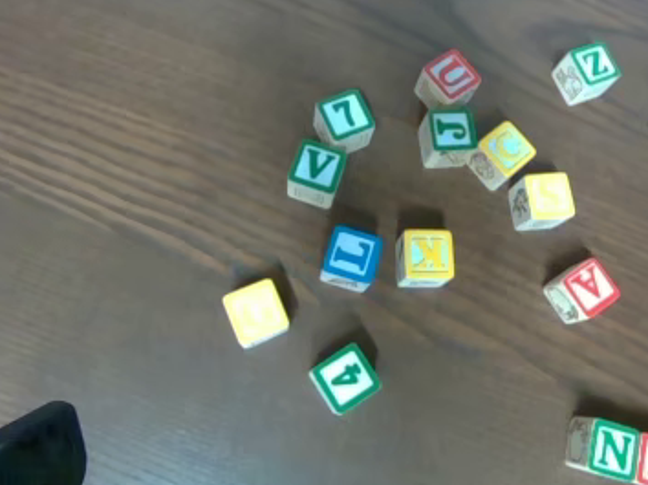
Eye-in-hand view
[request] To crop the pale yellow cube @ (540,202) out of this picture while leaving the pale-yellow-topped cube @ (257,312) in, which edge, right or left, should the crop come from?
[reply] right
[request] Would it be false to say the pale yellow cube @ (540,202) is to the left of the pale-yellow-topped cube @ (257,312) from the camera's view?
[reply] yes
